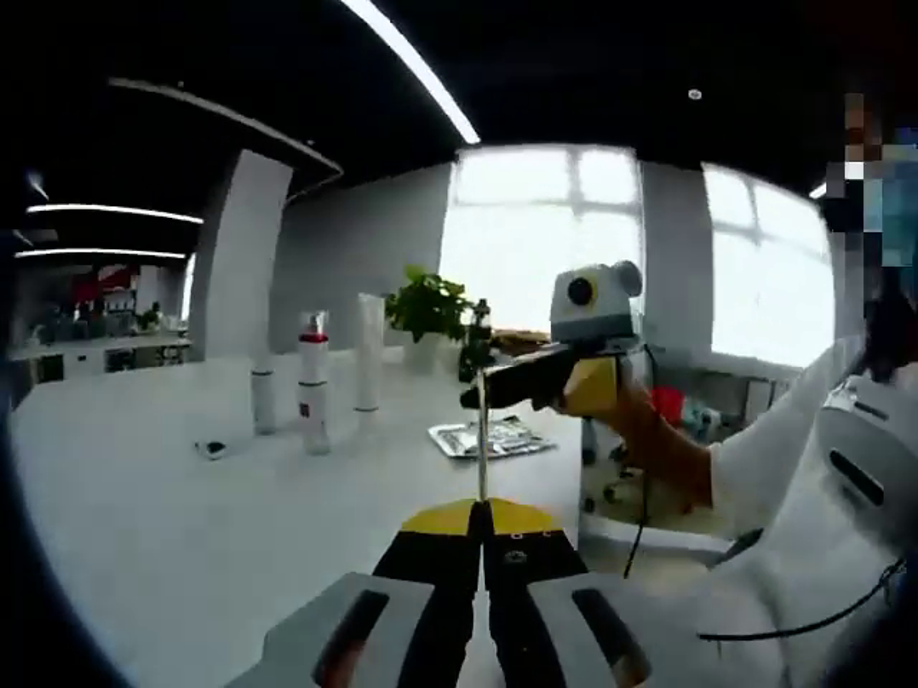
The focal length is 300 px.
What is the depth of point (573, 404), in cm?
14.4
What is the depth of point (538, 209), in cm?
217.8
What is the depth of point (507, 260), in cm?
230.5
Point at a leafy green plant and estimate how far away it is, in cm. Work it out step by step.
Pixel: (432, 304)
Edge pixels: (393, 293), (460, 322)
Size in the image = √((460 - 393)² + (322 - 293)²) = 73 px
Real size ≈ 26.6 cm
Distance from the camera = focal length × real size / size in the image = 300 × 26.6 / 73 = 109.3 cm
